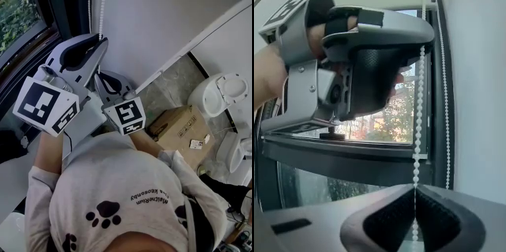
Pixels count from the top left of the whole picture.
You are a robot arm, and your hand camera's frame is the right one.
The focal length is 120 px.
- additional distance the point at (337, 167) beyond the point at (409, 147): 5.5 cm
- dist the point at (338, 32) to the point at (349, 69): 4.3 cm
- more distant of the point at (387, 92) / the point at (314, 170): The point at (314, 170)
- distance camera to the point at (338, 32): 11.2 cm
- the point at (349, 69) range from camera: 13.7 cm
- camera-to-point at (410, 31) distance: 10.6 cm
